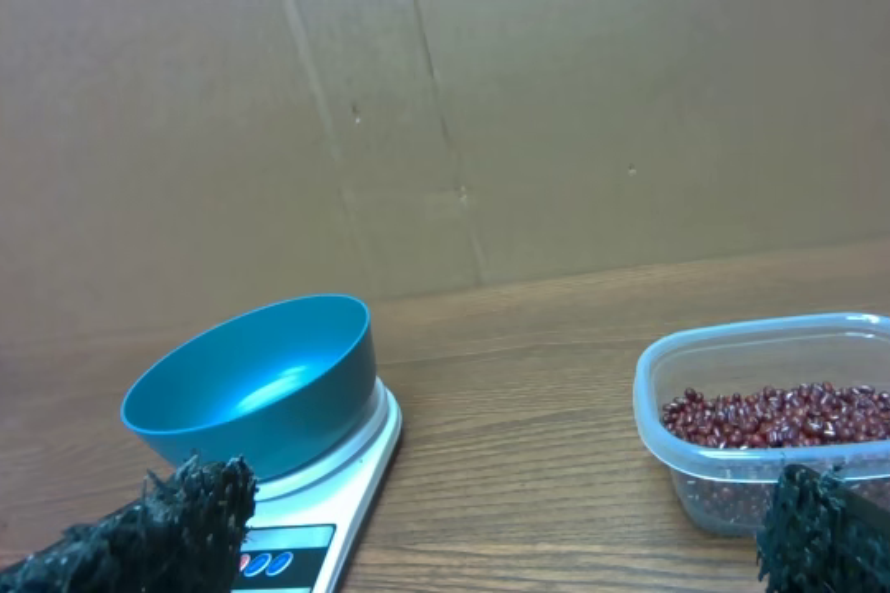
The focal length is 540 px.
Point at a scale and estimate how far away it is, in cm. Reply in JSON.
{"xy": [315, 501], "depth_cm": 34.1}
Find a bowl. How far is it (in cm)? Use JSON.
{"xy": [257, 359], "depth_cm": 43.8}
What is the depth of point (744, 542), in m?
0.281
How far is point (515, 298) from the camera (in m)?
0.607
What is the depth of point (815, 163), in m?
0.544
